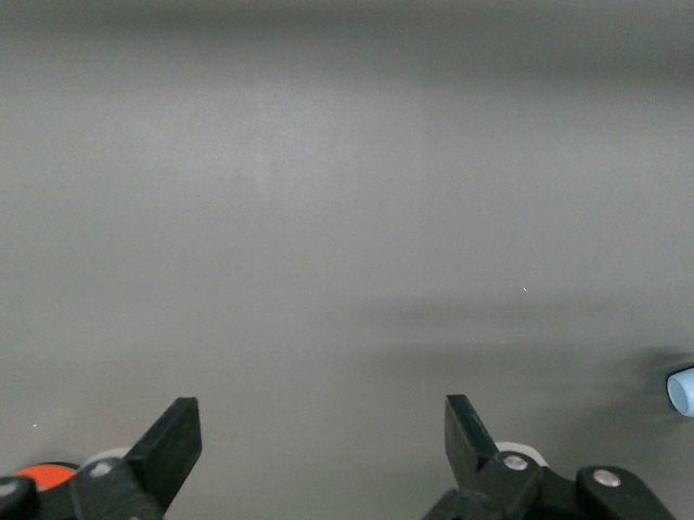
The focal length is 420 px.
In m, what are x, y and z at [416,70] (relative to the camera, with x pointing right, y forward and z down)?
(0.084, 0.529, -0.245)

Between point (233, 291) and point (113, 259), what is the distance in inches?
6.65

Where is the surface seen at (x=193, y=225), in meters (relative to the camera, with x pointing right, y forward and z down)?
(-0.209, 0.559, -0.052)

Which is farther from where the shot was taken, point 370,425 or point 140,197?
point 370,425

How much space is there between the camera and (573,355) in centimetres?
57.9

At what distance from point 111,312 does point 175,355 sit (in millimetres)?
106

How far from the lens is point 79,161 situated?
549 millimetres

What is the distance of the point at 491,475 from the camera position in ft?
0.334

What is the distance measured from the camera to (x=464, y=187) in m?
0.549

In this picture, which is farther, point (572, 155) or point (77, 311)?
point (77, 311)

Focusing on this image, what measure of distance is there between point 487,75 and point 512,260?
0.790 ft

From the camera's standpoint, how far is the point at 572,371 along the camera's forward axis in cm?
58.2

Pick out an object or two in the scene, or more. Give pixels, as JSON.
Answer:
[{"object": "orange can", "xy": [45, 477]}, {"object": "cup", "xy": [683, 392]}]

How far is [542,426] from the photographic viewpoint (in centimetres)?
59.3

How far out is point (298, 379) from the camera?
58.8 cm

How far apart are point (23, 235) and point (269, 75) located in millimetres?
396

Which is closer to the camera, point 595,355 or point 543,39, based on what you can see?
point 543,39

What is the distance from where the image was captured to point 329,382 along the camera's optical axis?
58.8 cm
